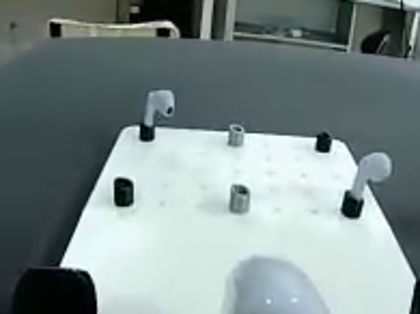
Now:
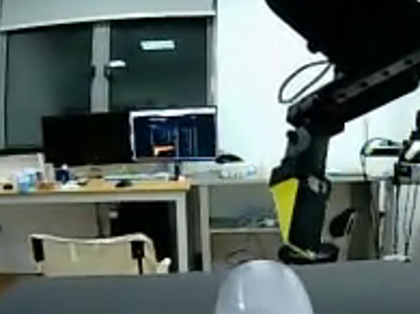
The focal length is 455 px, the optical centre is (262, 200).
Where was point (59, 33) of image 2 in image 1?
out of view
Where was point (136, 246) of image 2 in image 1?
[161, 31]
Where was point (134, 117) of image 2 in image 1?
out of view
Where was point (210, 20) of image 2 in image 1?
out of view
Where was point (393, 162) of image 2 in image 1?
out of view
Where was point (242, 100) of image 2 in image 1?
out of view
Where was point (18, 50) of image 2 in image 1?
out of view
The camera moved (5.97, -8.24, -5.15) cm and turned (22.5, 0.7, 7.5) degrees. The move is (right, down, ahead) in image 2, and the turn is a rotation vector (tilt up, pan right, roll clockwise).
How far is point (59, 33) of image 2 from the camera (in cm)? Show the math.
Same point in image 1: out of view, so can't triangulate
Depth by eye ≈ 284.6 cm
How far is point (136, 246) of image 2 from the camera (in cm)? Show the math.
Same point in image 1: (161, 31)
Lens distortion: too large to triangulate
Depth by eye ≈ 151.2 cm
